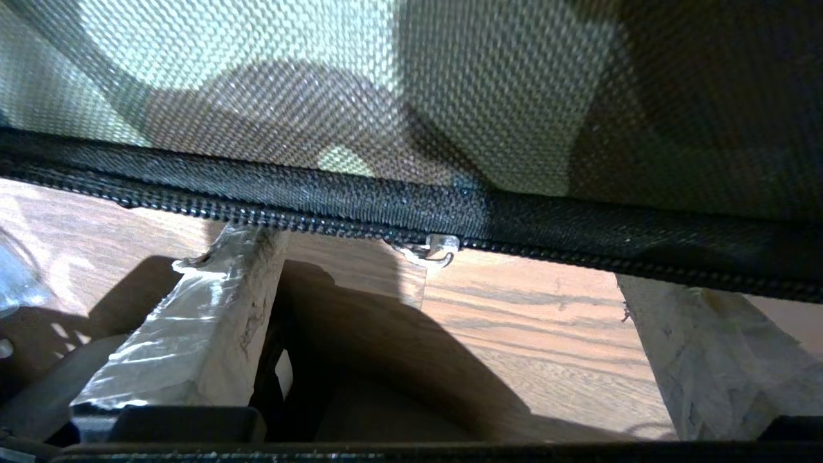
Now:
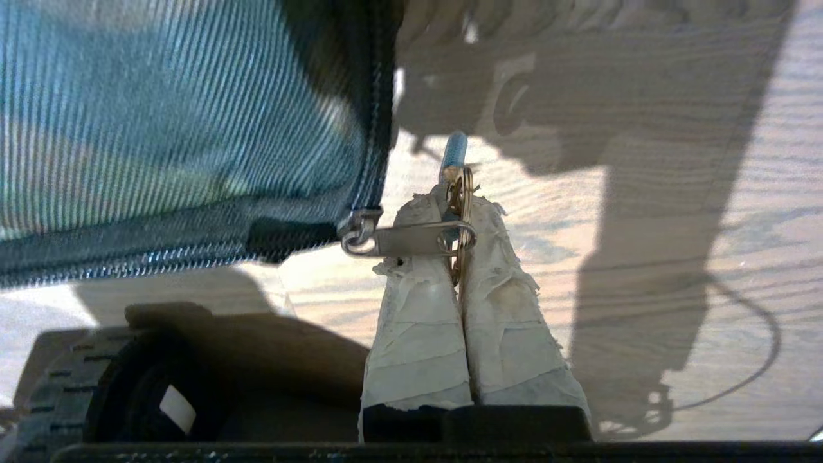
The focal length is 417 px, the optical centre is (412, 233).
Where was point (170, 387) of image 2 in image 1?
[284, 351]
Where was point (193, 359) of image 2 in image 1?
[295, 322]
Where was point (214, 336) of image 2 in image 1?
[324, 306]
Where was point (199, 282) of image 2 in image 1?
[339, 250]
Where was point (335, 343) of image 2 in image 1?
[444, 345]
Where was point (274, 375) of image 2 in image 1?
[364, 358]
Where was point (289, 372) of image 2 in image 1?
[381, 359]
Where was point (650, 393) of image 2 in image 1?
out of view
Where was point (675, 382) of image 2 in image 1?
out of view
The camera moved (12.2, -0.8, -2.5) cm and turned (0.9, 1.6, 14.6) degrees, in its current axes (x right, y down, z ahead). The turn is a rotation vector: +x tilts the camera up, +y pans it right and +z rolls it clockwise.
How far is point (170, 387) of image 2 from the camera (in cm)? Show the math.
Same point in image 1: (284, 351)
Lens distortion: small
Without the rotation = (284, 351) rotated by (-0.9, -1.6, -14.6) degrees = (306, 389)
Disparity in x = 306 - 170 = 136 px
Pixels from centre = 306 - 412 = -106 px
Depth = (focal length · move right - pixels from centre · move ahead) / disparity = (417 · 12.2 - (-106) · (-2.5)) / 136 = (5087.4 - 265) / 136 = 4822.4 / 136 = 35.5 cm
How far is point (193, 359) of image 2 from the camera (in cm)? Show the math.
Same point in image 1: (295, 322)
Lens distortion: small
Without the rotation = (295, 322) rotated by (-0.9, -1.6, -14.6) degrees = (309, 358)
Disparity in x = 309 - 193 = 116 px
Pixels from centre = 309 - 412 = -103 px
Depth = (focal length · move right - pixels from centre · move ahead) / disparity = (417 · 12.2 - (-103) · (-2.5)) / 116 = (5087.4 - 257.5) / 116 = 4829.9 / 116 = 41.6 cm
